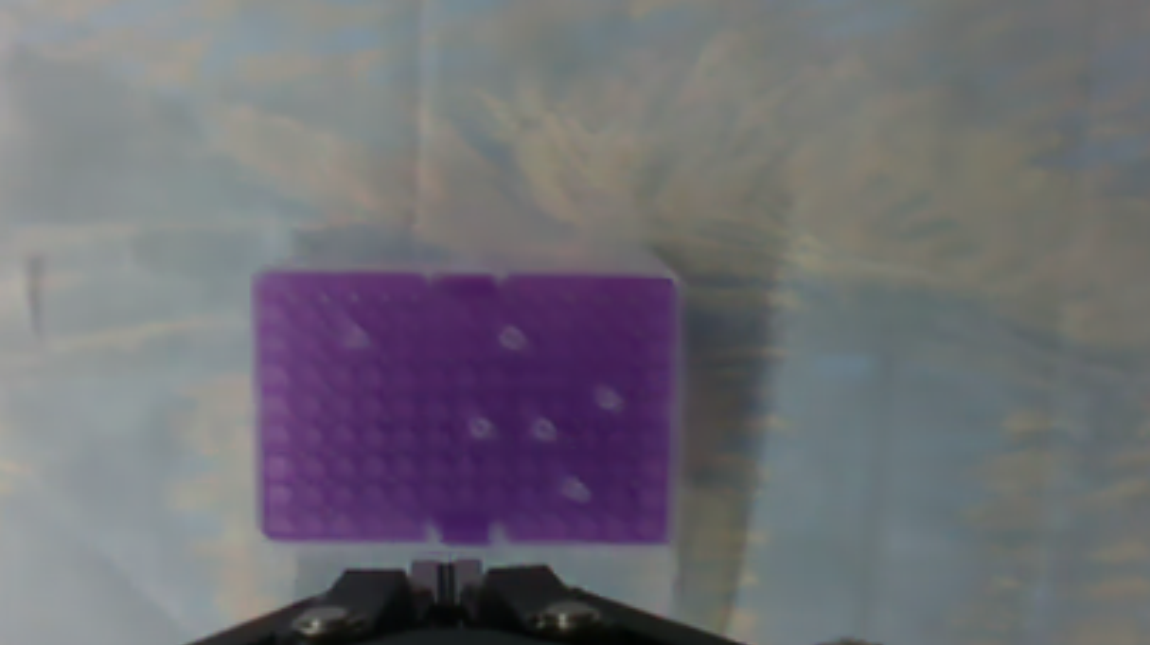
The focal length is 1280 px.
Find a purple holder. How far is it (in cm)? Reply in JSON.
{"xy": [467, 396], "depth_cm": 36.4}
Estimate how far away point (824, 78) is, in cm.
39.4
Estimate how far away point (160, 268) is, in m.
0.402
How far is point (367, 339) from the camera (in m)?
0.361
